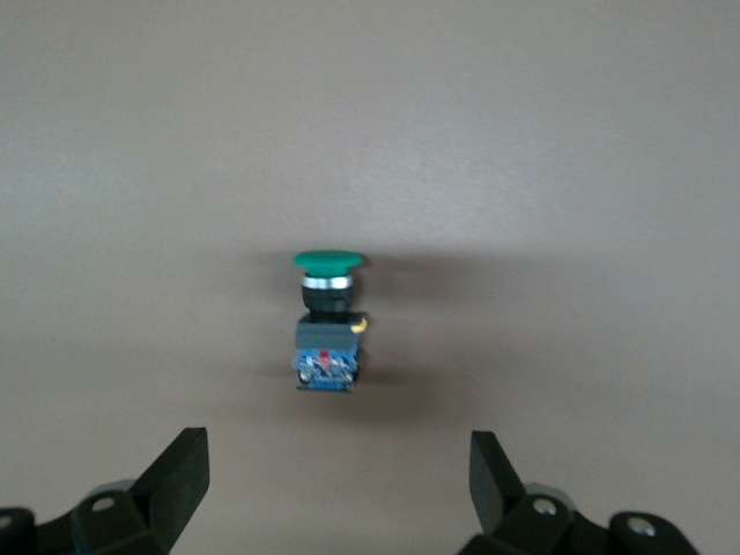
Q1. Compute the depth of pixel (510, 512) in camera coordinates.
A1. 4.1in

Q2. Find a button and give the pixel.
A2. (326, 326)

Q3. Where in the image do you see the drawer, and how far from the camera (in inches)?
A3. The camera can't see the drawer from here.

